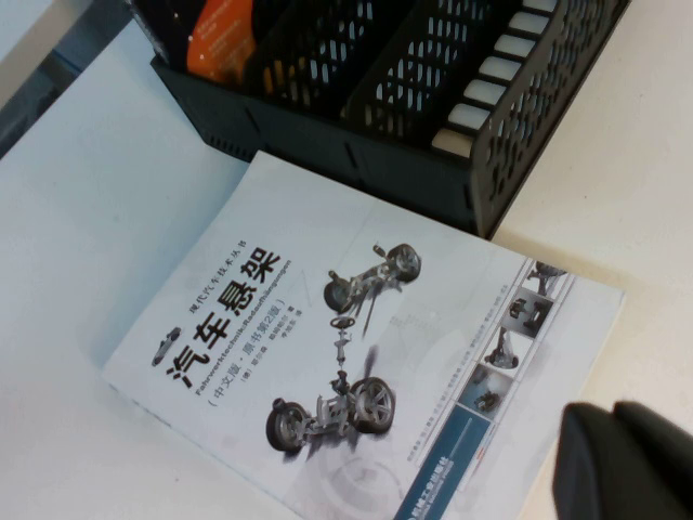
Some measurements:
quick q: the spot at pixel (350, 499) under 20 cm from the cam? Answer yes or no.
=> No
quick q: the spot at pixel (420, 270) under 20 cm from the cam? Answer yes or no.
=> No
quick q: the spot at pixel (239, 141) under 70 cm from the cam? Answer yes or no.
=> Yes
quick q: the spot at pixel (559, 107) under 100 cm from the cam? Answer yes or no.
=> Yes
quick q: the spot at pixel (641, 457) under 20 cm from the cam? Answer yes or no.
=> Yes
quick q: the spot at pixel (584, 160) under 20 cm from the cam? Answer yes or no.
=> No
